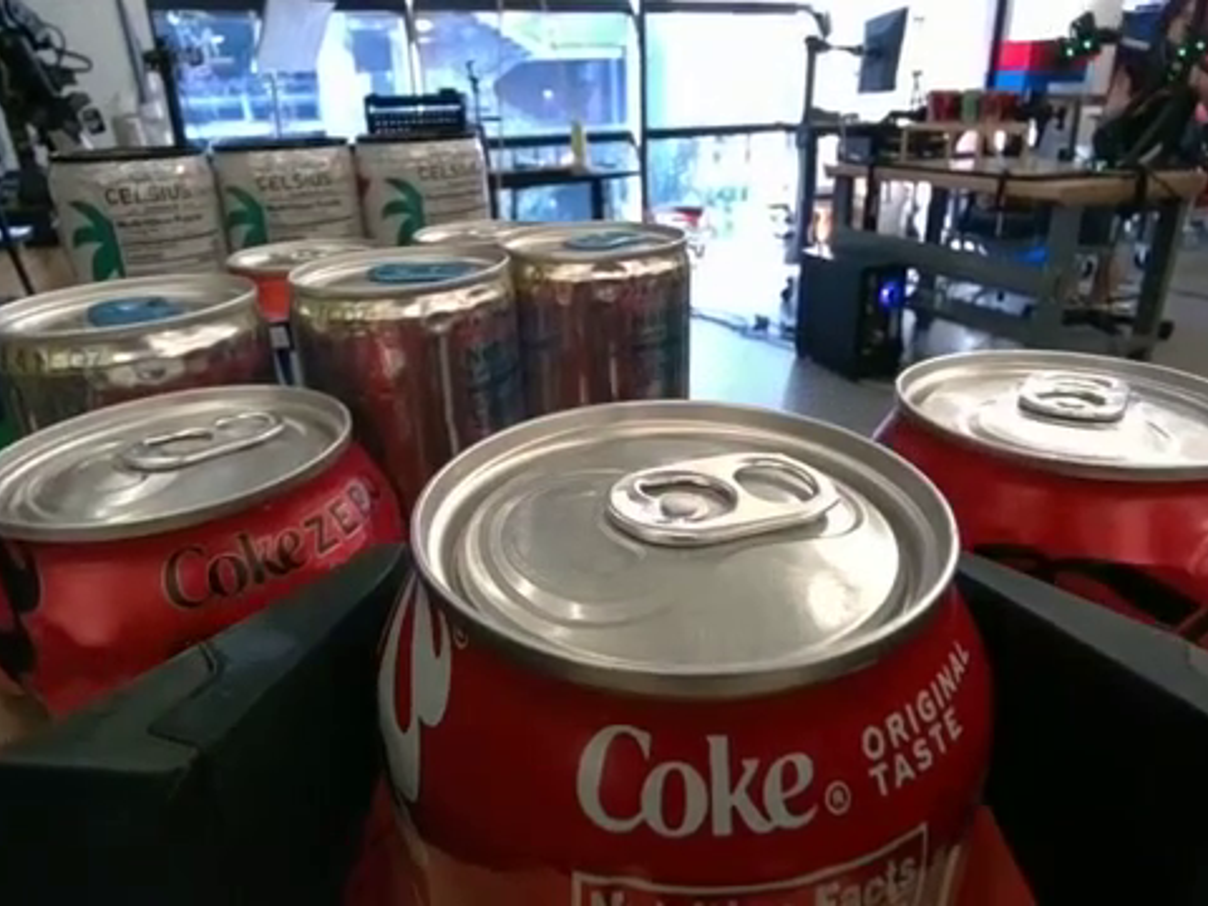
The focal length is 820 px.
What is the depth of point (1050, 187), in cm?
266.6
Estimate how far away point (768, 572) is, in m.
0.08
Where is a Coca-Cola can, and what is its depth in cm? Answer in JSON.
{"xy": [99, 343], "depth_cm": 15.0}
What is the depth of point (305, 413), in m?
0.14
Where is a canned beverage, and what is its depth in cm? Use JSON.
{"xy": [688, 678], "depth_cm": 6.5}
